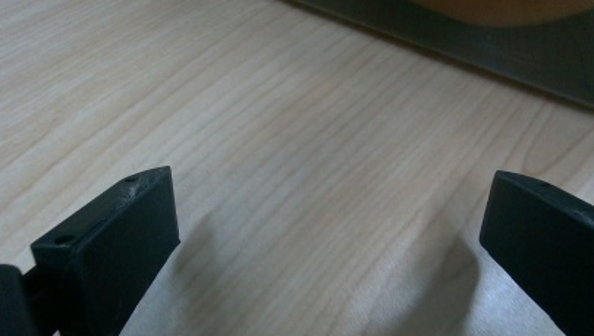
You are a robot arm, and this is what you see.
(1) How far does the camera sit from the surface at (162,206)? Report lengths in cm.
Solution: Somewhere near 7.9 cm.
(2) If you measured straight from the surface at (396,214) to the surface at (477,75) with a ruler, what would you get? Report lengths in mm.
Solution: Somewhere around 72 mm.
